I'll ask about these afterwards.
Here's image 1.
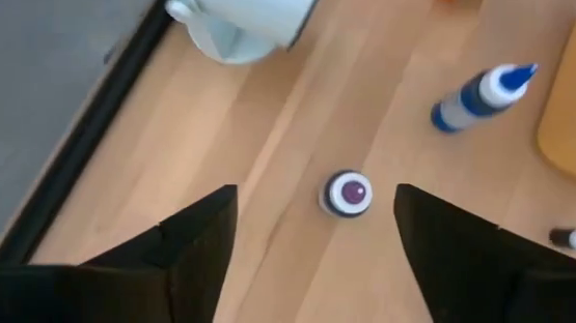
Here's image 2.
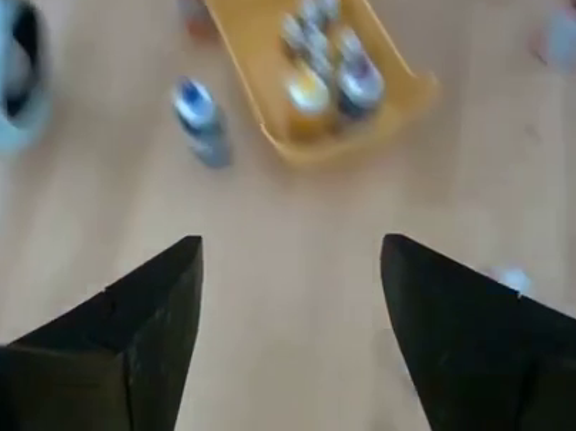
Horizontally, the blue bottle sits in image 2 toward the left.
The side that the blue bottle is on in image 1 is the right.
